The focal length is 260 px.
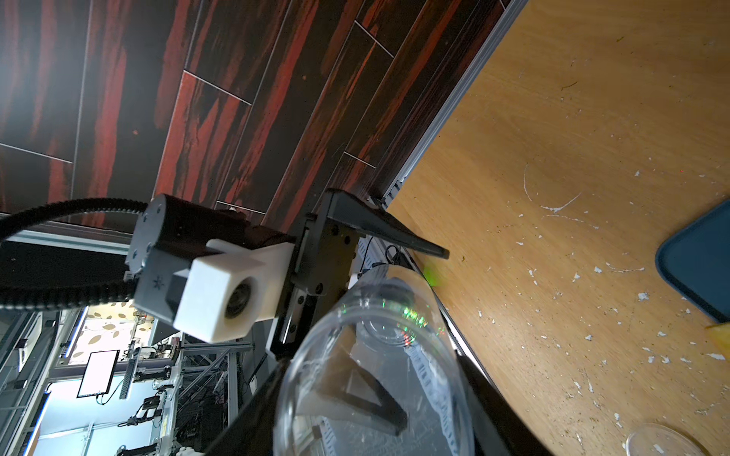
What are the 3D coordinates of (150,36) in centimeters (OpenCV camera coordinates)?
(-34.3, -27.6, 39.8)

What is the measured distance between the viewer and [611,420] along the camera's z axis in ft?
1.029

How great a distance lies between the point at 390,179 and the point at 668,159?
53.3cm

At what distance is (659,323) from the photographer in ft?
0.988

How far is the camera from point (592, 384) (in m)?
0.332

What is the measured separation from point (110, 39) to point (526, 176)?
69.3 cm

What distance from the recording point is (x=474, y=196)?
513 millimetres

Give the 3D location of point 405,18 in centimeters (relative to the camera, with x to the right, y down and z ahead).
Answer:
(7.2, -39.3, 51.8)

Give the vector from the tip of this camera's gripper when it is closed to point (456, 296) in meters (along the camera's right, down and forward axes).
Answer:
(0.169, 0.078, 0.402)

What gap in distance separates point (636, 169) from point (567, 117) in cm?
12.7

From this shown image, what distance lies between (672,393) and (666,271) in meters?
0.126

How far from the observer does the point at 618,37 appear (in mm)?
388

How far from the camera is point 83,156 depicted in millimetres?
457

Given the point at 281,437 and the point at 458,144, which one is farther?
the point at 458,144

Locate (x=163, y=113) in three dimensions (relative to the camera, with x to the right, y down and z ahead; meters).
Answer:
(-0.374, -0.190, 0.462)

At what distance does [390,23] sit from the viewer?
1.687ft

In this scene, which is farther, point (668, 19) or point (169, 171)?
point (169, 171)

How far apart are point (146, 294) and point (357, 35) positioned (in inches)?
21.84

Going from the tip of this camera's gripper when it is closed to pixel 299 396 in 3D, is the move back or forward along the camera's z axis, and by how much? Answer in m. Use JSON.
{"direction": "back", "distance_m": 0.019}

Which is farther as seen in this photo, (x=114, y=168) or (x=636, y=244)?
(x=114, y=168)

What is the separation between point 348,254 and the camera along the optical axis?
0.619 feet

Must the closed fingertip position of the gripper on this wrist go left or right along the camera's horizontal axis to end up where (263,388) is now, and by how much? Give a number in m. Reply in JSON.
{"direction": "left", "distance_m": 0.033}

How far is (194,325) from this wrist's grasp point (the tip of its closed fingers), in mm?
69

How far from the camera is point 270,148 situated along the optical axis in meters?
0.570

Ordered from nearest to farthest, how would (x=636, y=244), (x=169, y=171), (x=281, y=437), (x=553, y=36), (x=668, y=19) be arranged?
(x=281, y=437), (x=636, y=244), (x=668, y=19), (x=553, y=36), (x=169, y=171)

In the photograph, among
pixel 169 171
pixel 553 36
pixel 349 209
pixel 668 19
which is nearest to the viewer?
pixel 349 209

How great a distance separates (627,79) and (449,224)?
33.3cm
